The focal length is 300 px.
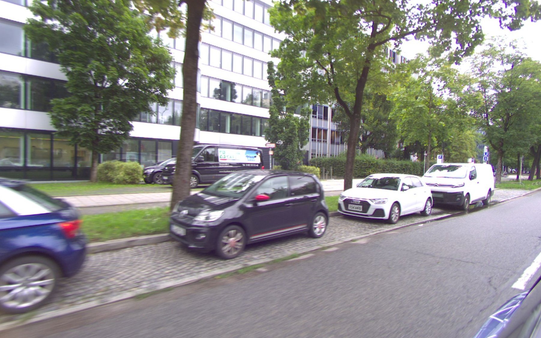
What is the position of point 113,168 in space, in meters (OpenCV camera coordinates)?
(-9.41, -0.03, 17.54)

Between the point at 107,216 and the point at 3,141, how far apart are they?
65.5 ft

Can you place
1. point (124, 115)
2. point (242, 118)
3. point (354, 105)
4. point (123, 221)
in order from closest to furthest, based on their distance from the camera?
point (123, 221), point (354, 105), point (124, 115), point (242, 118)

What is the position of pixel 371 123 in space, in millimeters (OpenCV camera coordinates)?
(11686, -5065, 34904)

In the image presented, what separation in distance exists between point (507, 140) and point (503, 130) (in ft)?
4.79

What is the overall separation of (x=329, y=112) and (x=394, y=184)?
3482 cm

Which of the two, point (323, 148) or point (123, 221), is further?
point (323, 148)

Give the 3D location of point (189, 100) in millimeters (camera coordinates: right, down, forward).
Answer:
(-1935, -1561, 7040)

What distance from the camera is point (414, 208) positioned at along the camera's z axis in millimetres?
9631

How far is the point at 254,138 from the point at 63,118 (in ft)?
65.5

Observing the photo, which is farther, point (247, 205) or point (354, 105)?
point (354, 105)

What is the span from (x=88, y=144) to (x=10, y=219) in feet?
52.9

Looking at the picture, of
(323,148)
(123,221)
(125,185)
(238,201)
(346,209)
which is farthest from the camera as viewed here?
(323,148)

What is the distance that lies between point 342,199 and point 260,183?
14.8ft

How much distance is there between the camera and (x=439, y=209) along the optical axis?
11.9m

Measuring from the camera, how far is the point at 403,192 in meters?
9.13

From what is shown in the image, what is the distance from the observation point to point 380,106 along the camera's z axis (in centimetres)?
3372

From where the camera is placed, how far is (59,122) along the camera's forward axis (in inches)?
659

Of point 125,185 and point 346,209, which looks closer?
point 346,209

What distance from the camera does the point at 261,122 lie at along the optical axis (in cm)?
3433

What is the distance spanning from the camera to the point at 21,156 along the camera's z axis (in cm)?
1878

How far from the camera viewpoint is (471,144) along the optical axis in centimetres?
7265

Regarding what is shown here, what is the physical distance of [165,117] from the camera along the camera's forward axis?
86.2 ft
